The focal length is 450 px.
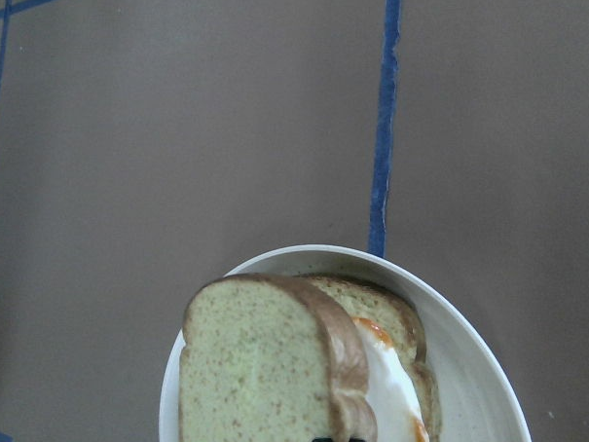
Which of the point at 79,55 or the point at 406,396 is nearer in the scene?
the point at 406,396

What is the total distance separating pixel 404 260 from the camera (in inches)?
9.30

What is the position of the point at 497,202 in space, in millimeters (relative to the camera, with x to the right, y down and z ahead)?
(99, -9, 218)

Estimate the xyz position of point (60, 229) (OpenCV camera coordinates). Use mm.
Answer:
(-195, 7, 378)

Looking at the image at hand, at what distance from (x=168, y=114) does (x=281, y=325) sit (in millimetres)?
224

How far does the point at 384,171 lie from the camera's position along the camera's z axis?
24.8 centimetres

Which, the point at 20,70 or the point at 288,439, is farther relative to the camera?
the point at 20,70

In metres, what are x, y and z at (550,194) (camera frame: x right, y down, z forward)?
(0.119, -0.012, 0.207)

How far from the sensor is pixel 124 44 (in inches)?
14.33

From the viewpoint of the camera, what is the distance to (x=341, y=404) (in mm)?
146

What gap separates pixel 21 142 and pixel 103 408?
25.4 cm

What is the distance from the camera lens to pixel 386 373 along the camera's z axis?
0.546 feet

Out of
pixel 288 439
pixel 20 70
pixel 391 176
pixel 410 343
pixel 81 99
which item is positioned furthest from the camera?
pixel 20 70

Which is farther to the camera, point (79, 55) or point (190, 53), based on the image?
point (79, 55)

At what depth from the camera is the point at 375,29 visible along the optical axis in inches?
10.21

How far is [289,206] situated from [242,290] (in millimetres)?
109

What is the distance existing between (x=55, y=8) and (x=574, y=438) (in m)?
0.500

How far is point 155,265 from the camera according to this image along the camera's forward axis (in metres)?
0.322

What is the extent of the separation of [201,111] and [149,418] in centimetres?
21.5

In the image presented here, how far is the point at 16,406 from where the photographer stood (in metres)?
0.382

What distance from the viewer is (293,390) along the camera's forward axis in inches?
6.08

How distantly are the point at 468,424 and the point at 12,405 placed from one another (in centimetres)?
37.3

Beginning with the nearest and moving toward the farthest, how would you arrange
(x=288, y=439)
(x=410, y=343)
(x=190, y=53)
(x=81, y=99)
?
1. (x=288, y=439)
2. (x=410, y=343)
3. (x=190, y=53)
4. (x=81, y=99)
